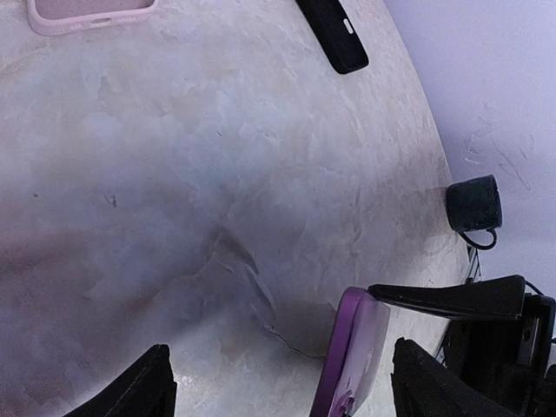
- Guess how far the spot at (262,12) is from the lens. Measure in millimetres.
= 220
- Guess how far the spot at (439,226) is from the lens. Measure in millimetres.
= 412
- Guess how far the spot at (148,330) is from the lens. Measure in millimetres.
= 126
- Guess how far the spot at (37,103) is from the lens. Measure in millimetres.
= 103
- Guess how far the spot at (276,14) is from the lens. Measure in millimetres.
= 232
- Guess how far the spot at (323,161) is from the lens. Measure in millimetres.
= 237
